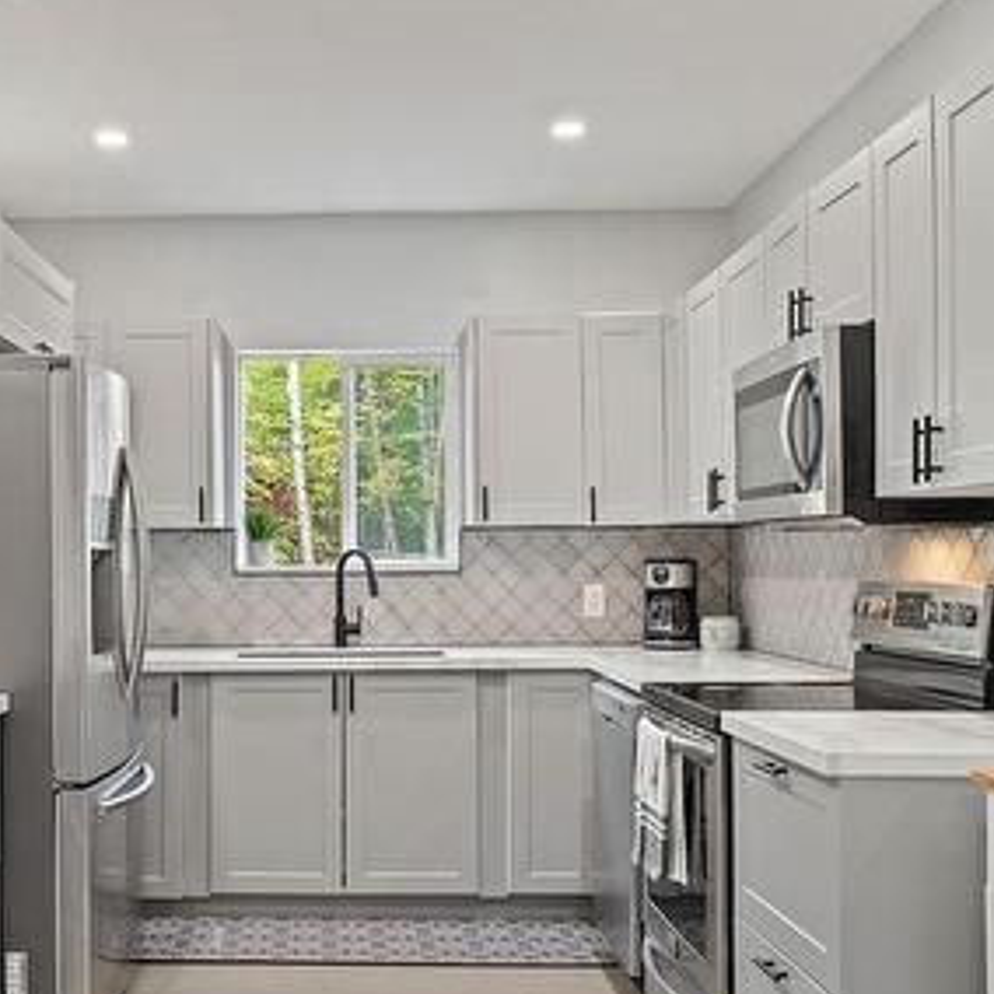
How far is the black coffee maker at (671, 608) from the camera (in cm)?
489.8
